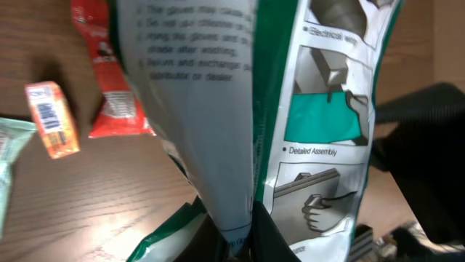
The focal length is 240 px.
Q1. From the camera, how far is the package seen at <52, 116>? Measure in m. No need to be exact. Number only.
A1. 0.23

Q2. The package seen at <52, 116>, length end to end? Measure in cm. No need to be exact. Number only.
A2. 7

